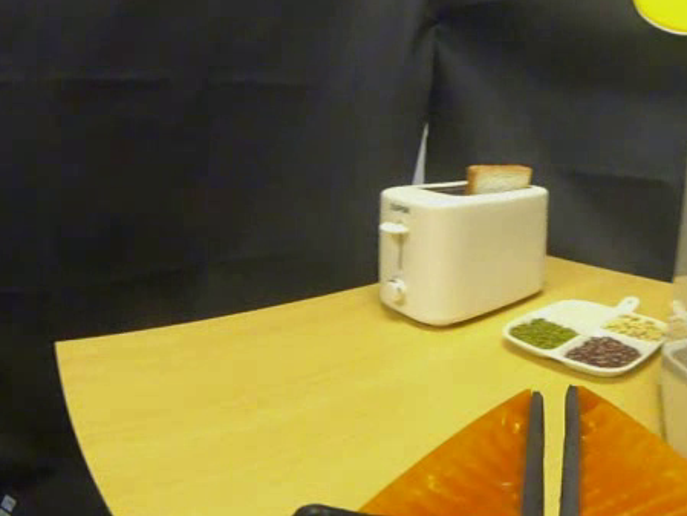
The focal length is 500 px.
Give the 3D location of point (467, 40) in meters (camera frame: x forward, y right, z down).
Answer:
(0.922, 0.226, -0.511)

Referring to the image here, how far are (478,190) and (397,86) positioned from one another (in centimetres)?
51.2

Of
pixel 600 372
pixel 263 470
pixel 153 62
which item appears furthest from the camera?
pixel 153 62

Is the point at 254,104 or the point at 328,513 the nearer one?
the point at 328,513

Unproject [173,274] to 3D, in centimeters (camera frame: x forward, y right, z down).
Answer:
(88.5, -31.8, 4.2)

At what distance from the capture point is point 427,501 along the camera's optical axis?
0.09 meters

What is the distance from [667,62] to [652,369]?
1.798 ft

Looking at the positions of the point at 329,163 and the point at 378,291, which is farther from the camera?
the point at 329,163

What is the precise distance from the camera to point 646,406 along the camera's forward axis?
1.154 feet

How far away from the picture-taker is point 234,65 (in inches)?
32.57

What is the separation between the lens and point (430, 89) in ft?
3.31

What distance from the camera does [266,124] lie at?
884mm

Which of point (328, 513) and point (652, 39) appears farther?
point (652, 39)

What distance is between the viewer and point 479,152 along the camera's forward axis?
3.098ft

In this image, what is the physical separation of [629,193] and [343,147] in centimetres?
54.4

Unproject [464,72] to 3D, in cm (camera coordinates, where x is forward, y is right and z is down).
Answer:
(93.9, 22.7, -43.2)

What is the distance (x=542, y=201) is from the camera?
60.0cm

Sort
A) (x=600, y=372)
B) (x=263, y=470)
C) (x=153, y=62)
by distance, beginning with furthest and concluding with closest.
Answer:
(x=153, y=62), (x=600, y=372), (x=263, y=470)

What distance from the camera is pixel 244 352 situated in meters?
0.57

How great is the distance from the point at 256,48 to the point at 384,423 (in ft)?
2.44

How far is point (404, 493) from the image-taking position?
0.10 metres

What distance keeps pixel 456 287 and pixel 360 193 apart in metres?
0.50

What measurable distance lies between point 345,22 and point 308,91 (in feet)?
0.56
